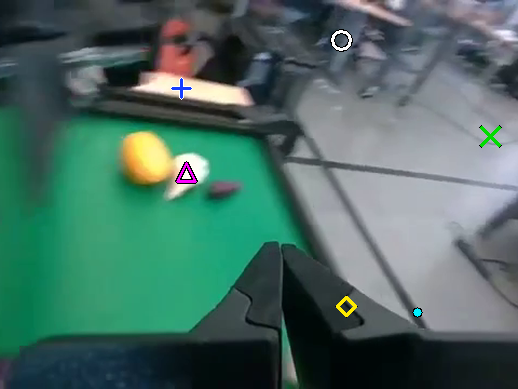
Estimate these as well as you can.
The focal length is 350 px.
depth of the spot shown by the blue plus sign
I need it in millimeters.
653 mm.
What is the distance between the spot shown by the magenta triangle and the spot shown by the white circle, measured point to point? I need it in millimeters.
3467 mm.
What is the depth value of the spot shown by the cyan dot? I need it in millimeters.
1728 mm.
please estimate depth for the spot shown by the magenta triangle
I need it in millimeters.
462 mm.
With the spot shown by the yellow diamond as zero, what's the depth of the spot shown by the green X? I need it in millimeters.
4097 mm.
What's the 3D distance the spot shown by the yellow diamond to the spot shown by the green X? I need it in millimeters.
4943 mm.
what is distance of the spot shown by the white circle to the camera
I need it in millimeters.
3465 mm.
